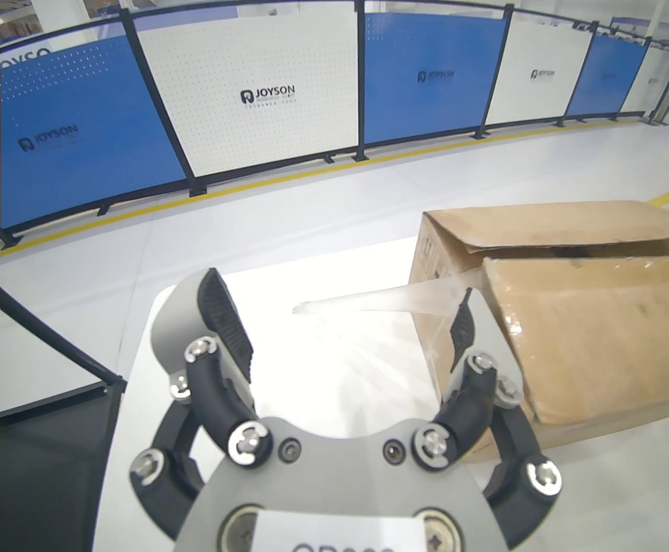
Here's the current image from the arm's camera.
Which one is closer up, the surface at [308, 175] or the surface at [454, 256]?
surface at [454, 256]
What's the depth to the fence located at [429, 78]? I need it in centimeters. Round it.
213
I'm trying to figure out how much farther back the surface at [534, 54] is than the surface at [204, 254]. Any idea? I need it in centimeters. Round it.
76
What's the distance from my viewpoint to the surface at [485, 45]? I need it in centimeters. Round it.
207
